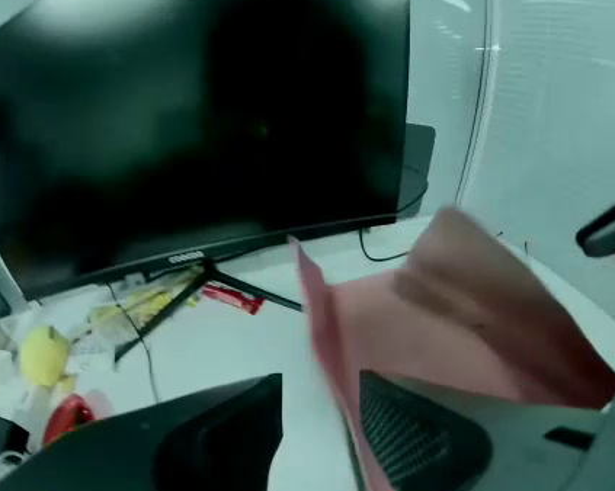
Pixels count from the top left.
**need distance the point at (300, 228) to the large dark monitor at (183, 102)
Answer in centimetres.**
24.5 cm

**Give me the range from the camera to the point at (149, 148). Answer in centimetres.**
24.0 cm

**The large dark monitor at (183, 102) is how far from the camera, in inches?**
9.2 in

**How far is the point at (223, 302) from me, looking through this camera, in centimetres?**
39.4 cm

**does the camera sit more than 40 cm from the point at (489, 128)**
Yes

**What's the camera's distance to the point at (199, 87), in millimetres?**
233 mm

